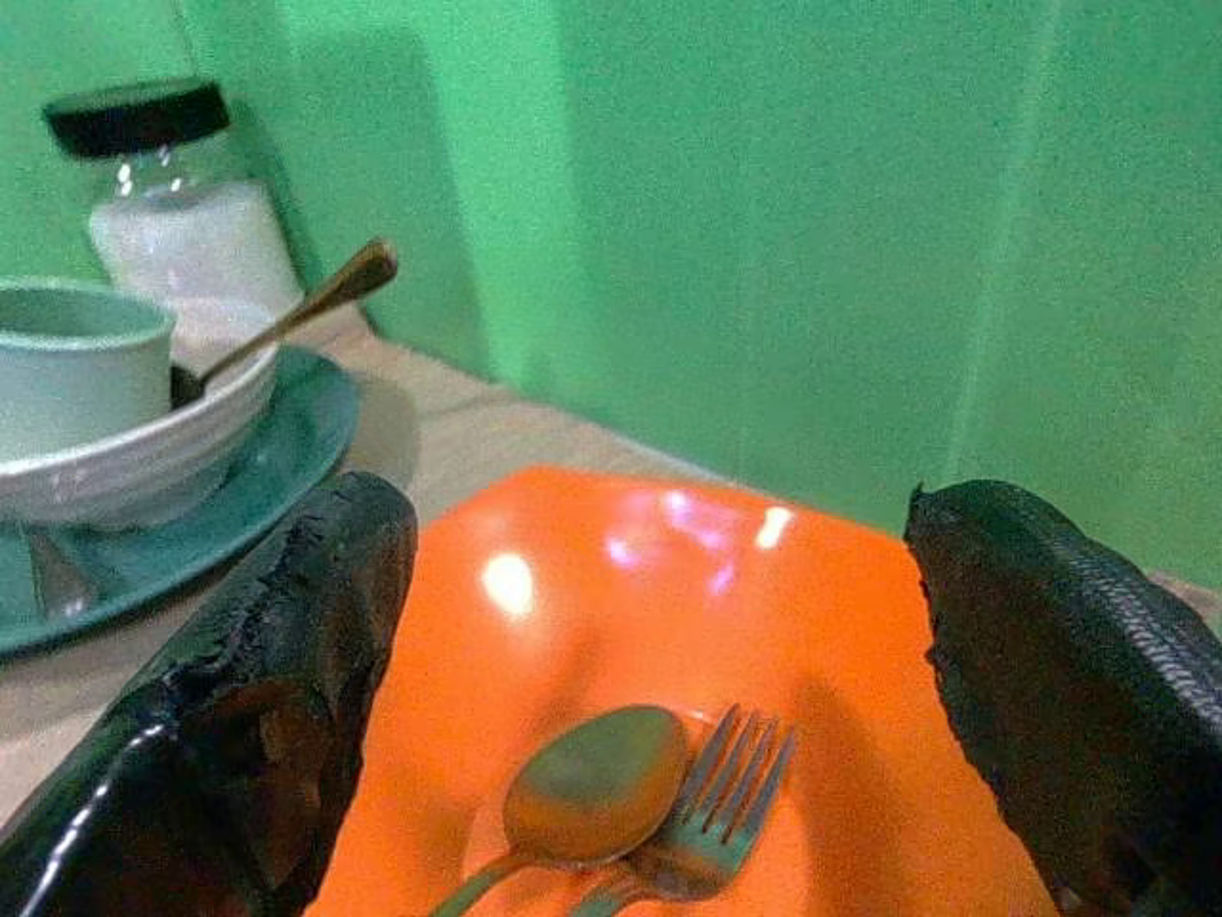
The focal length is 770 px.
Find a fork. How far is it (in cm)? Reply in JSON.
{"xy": [694, 854], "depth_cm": 18.0}
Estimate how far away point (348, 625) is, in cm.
7.7
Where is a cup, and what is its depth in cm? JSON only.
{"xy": [86, 381], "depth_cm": 31.3}
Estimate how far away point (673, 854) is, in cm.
18.0
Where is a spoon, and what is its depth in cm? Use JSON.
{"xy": [596, 791], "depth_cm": 19.0}
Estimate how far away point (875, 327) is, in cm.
22.9
